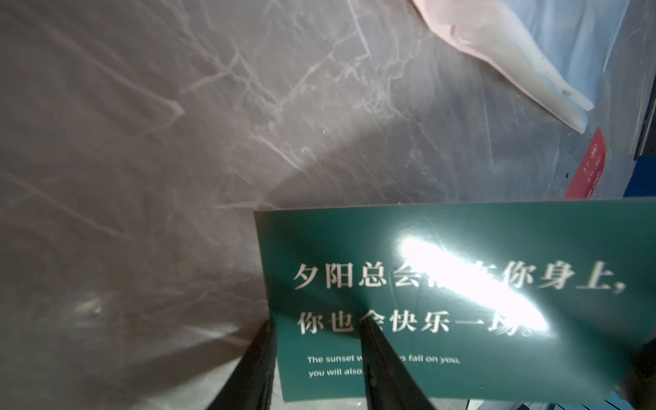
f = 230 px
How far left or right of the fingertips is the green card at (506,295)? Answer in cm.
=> 7.0 to the right
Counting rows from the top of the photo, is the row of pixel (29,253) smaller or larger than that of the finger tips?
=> smaller
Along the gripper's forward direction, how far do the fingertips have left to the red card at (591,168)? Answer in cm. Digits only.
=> 19.2
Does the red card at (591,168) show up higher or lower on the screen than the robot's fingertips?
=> higher
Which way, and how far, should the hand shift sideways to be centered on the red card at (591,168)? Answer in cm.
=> 31.5 to the right
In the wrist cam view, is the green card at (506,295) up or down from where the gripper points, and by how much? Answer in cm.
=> 1.9 up
